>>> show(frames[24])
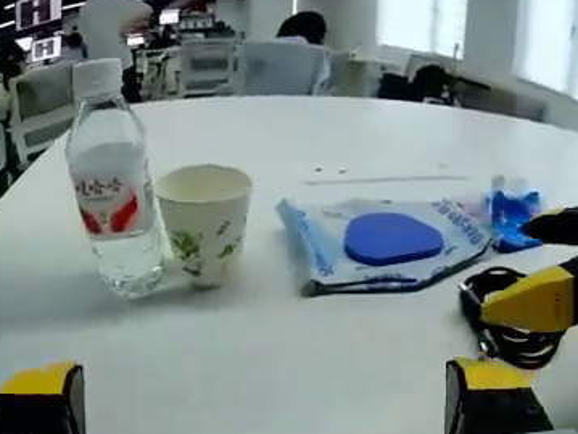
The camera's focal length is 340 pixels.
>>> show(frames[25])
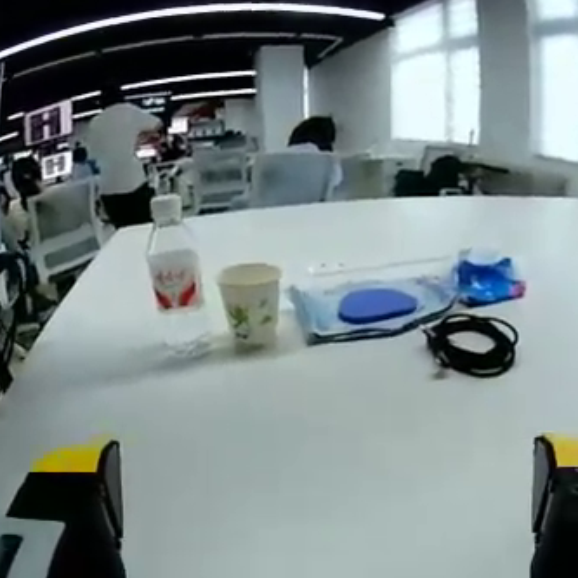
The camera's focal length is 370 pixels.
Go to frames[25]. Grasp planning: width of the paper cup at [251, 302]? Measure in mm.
Just about 60mm.
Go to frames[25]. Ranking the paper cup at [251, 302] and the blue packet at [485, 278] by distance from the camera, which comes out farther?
The blue packet is farther.
